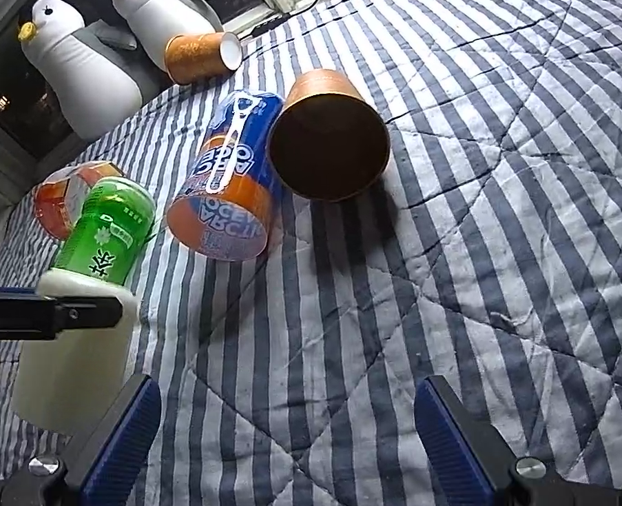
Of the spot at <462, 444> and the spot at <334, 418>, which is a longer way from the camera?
The spot at <334, 418>.
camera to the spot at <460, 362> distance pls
17.8 cm.
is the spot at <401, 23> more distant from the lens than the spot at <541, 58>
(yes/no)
Yes.
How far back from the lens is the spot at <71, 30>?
53.4 cm.
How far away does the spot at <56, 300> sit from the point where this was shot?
18.9 cm.
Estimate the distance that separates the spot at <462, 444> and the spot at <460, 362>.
10.5 cm.
